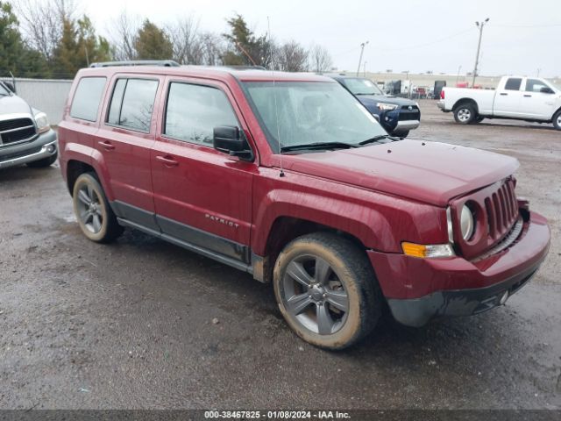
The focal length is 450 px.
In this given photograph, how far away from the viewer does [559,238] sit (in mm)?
5094

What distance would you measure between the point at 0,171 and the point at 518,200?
946cm

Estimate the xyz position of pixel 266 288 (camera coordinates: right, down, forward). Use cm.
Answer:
(-13, 70, 402)

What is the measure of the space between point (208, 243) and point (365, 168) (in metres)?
1.54

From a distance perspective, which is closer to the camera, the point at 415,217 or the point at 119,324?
the point at 415,217

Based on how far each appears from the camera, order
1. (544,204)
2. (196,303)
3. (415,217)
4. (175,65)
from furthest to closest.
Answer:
(544,204)
(175,65)
(196,303)
(415,217)

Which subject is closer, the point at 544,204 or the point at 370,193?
the point at 370,193

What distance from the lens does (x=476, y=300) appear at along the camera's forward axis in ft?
8.40

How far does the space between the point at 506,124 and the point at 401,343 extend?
19.0 metres

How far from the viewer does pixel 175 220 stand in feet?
12.8

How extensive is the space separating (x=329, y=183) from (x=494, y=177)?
3.60 ft

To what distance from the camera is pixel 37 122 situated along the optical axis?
8422mm

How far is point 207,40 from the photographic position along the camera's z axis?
3903 centimetres

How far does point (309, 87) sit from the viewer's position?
12.9ft

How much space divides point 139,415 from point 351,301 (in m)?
1.41

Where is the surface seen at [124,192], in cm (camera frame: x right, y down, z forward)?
(-151, -17, 434)

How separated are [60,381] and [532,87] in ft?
58.9

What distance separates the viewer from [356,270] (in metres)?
2.78

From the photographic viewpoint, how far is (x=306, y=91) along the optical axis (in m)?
3.85

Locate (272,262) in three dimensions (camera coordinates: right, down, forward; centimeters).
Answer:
(-6, 40, 342)

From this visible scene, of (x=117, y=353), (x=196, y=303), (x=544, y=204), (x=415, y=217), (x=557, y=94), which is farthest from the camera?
(x=557, y=94)

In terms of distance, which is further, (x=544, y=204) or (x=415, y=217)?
(x=544, y=204)

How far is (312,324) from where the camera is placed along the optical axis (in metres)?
3.17
